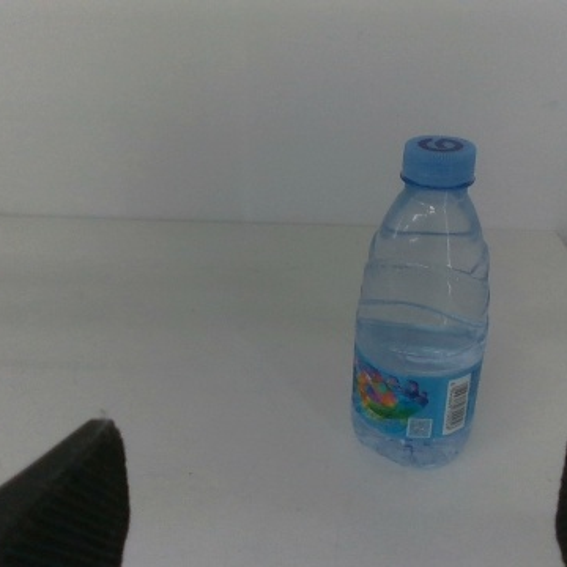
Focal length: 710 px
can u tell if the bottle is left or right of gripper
Right.
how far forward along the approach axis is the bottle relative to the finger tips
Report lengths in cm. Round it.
20 cm along the approach axis.
